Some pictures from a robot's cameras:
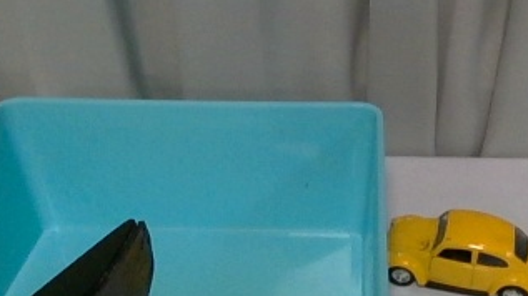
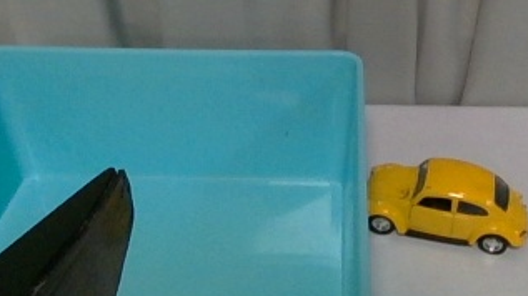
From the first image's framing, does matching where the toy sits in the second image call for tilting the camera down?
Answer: yes
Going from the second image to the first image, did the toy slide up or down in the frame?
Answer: down
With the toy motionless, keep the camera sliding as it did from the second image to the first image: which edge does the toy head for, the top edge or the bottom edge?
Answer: the bottom edge
